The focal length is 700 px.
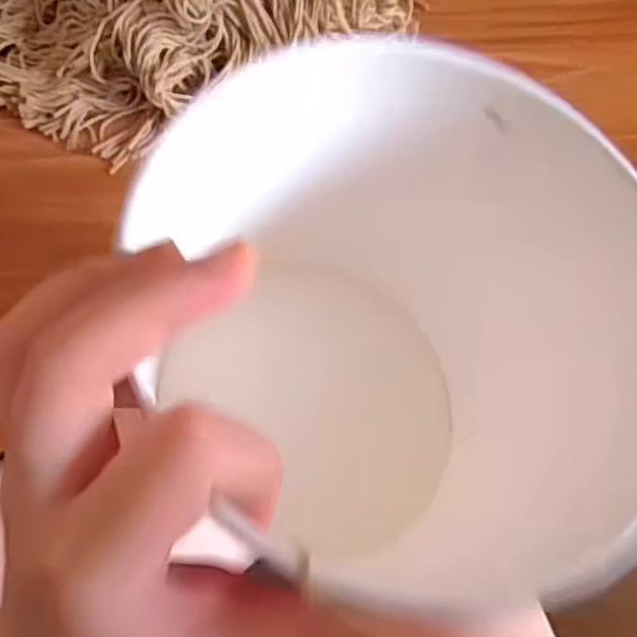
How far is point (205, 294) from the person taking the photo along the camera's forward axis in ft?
0.492

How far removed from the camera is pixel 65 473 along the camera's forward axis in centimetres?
15.3

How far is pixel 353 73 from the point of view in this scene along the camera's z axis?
0.228m

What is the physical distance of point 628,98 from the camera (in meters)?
0.425

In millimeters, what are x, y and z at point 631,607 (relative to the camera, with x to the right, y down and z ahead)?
(415, 393, 1020)

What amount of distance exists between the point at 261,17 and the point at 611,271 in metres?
0.246

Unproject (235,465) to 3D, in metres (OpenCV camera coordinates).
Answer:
(-0.019, 0.032, 0.151)

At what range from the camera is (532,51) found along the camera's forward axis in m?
0.448

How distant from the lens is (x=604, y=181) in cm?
23.2

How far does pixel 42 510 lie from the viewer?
6.05 inches

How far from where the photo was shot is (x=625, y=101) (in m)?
0.424

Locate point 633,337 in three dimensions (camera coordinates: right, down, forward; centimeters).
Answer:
(9.6, 0.6, 23.4)

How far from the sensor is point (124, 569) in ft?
0.483
